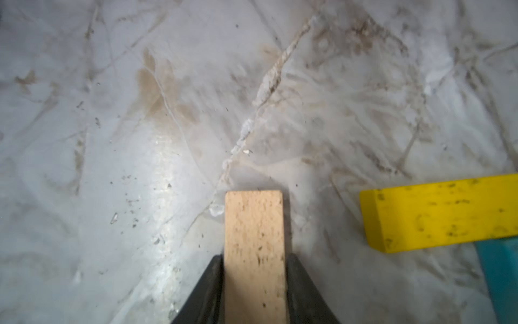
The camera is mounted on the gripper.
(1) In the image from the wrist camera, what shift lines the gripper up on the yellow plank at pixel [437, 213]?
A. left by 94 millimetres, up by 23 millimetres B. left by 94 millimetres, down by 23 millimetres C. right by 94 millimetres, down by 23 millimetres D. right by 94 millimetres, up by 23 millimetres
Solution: D. right by 94 millimetres, up by 23 millimetres
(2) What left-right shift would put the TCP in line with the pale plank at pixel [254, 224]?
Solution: Left by 1 millimetre
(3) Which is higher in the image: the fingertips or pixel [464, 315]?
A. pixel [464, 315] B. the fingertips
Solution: B. the fingertips
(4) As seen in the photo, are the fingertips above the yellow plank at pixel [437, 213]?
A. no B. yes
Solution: A. no
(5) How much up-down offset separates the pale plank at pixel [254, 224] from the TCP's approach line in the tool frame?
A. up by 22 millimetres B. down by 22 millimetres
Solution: A. up by 22 millimetres
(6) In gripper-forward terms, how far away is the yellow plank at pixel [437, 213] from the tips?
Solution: 11 millimetres
